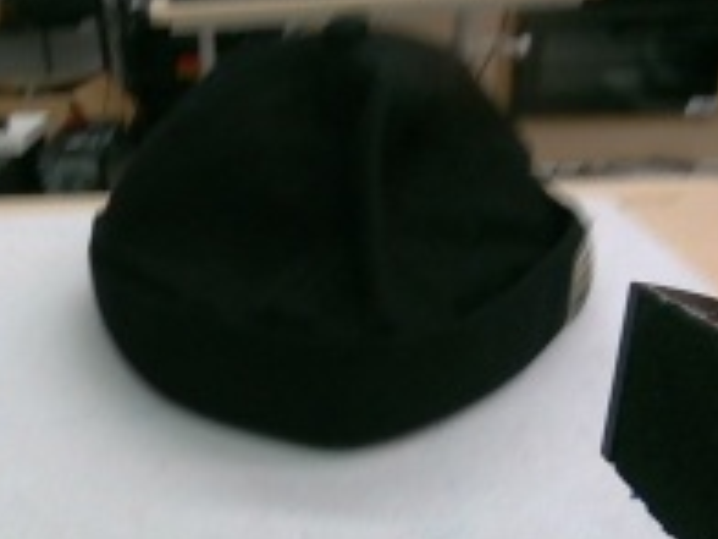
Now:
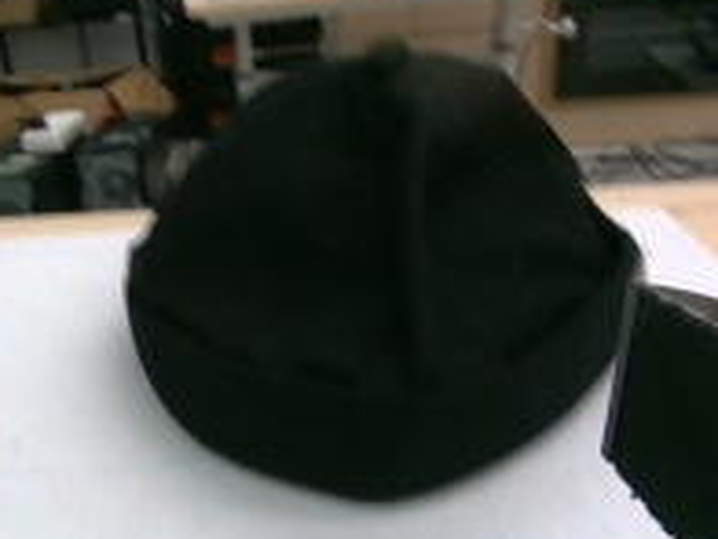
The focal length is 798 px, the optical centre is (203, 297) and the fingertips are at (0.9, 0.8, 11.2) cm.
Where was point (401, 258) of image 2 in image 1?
[359, 215]
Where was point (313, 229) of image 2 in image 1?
[274, 190]
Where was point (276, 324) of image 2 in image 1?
[237, 278]
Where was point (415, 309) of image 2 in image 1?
[373, 262]
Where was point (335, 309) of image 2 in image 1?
[295, 266]
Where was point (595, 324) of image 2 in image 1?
[542, 288]
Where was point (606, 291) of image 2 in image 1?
[551, 258]
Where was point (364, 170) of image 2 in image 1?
[325, 136]
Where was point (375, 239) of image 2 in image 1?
[334, 199]
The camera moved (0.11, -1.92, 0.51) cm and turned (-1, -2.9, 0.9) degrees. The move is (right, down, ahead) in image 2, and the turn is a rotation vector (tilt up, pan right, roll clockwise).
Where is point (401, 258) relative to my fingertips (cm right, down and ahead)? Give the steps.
Match in image 1: (359, 215)
Lens distortion: small
Corrected for the turn = (359, 215) rotated by (1, 2.9, -0.9) degrees = (400, 197)
Parallax in y = 197 - 258 = -61 px
Pixels from centre = 197 - 297 = -100 px
Depth = (focal length × move down - pixels from centre × move ahead) / parallax = (798 × (-1.92) - (-100) × 0.51) / (-61) = (-1532.16 - (-51)) / (-61) = -1481.16 / (-61) = 24.3 cm
Right of the camera = (x - centre x) × depth / focal length = (401 - 203) × 24.3 / 798 = 6.0 cm
Down from the camera = (y - centre y) × depth / focal length = (258 - 297) × 24.3 / 798 = -1.2 cm
Offset = (right, down, depth) - fingertips = (6.0, -1.2, 24.3) - (0.9, 0.8, 11.2) = (5.1, -2.0, 13.1) cm
Is that point where the fingertips would close? no
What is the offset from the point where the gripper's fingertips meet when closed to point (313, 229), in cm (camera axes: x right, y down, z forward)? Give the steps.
Match in image 1: (274, 190)
Lens distortion: small
Corrected for the turn = (274, 190) rotated by (1, 2.9, -0.9) degrees = (313, 174)
Parallax in y = 174 - 229 = -55 px
Pixels from centre = 174 - 297 = -123 px
Depth = (focal length × move down - pixels from centre × move ahead) / parallax = (798 × (-1.92) - (-123) × 0.51) / (-55) = (-1532.16 - (-62.73)) / (-55) = -1469.43 / (-55) = 26.7 cm
Right of the camera = (x - centre x) × depth / focal length = (313 - 203) × 26.7 / 798 = 3.7 cm
Down from the camera = (y - centre y) × depth / focal length = (229 - 297) × 26.7 / 798 = -2.3 cm
Offset = (right, down, depth) - fingertips = (3.7, -2.3, 26.7) - (0.9, 0.8, 11.2) = (2.8, -3.1, 15.5) cm
Is that point where the fingertips would close? no
